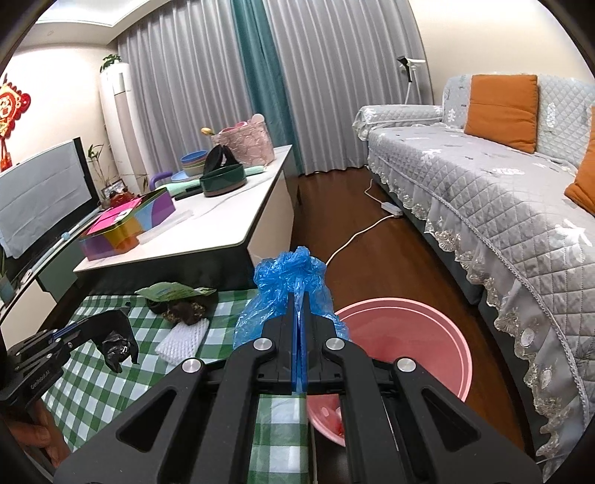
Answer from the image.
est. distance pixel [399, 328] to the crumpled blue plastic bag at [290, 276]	32.2 cm.
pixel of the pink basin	[417, 335]
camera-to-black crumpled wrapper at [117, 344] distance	16.1 cm.
